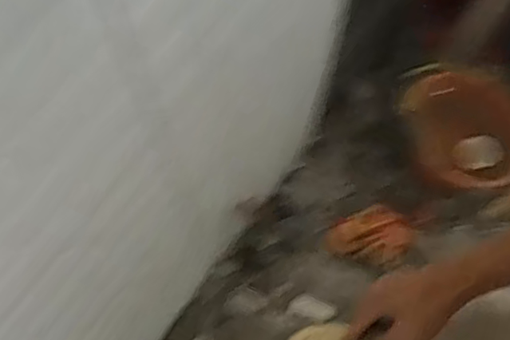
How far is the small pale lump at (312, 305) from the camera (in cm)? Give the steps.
Opposite edges: (290, 301), (336, 315)
Real size ≈ 11.3 cm
Size in the image = √((336 − 290)² + (315 − 301)²) = 48 px
Focal length ≈ 570 px
Depth = focal length × real size ÷ size in the image = 570 × 11.3 ÷ 48 = 134.2 cm
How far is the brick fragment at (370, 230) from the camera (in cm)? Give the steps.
Opposite edges: (326, 234), (414, 234)
Real size ≈ 21.1 cm
Size in the image = 414 − 326 = 88 px
Depth = focal length × real size ÷ size in the image = 570 × 21.1 ÷ 88 = 136.7 cm
